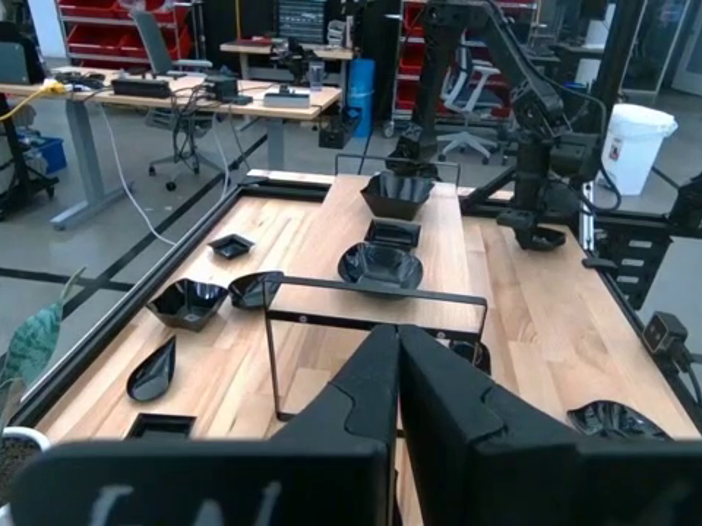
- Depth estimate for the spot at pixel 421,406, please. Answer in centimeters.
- The z-distance from the camera to the spot at pixel 421,406 is 8.3 cm.
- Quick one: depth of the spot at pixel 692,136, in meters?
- The spot at pixel 692,136 has a depth from the camera of 4.298 m.
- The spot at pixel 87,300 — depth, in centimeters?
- The spot at pixel 87,300 sits 210.4 cm from the camera.
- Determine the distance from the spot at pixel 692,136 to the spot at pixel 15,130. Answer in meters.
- A string stretched from the spot at pixel 692,136 to the spot at pixel 15,130 would measure 5.317 m.
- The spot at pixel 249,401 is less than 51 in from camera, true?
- yes
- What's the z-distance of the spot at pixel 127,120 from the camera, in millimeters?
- The spot at pixel 127,120 is at a depth of 4315 mm.
